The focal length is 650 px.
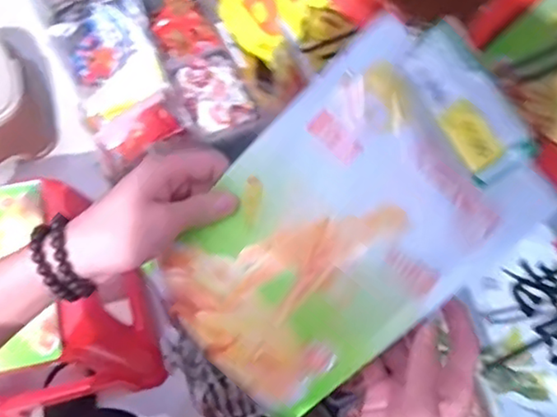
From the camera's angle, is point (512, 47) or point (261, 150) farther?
point (512, 47)

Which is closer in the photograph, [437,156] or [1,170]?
[437,156]

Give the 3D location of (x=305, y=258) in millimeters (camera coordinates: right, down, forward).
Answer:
(18, 34, 434)

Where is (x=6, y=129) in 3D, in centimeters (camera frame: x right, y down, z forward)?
(-68.2, -19.8, 159.3)

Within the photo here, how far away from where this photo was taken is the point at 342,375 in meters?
0.45

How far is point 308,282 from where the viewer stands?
43.6 cm

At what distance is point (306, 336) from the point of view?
1.460 feet

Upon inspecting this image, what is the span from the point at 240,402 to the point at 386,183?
0.90 meters

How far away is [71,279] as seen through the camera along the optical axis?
416mm

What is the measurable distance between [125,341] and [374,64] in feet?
3.47

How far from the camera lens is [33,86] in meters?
1.53

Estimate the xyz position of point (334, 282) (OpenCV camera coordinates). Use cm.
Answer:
(3.8, 5.0, 43.7)

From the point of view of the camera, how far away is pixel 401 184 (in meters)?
0.42

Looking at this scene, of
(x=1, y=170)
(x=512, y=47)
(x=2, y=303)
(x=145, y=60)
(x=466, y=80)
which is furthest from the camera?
(x=1, y=170)

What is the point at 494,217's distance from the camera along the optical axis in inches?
17.02

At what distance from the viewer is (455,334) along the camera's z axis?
0.47 metres

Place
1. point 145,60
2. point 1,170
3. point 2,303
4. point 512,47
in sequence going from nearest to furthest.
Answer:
point 2,303 → point 512,47 → point 145,60 → point 1,170

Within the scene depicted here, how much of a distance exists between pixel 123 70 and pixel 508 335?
1031 mm

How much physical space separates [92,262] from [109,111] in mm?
1120

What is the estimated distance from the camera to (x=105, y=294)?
4.824ft

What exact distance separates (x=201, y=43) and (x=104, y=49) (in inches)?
8.97

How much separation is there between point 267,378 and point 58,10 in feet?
4.65

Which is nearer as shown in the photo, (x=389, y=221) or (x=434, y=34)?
(x=434, y=34)
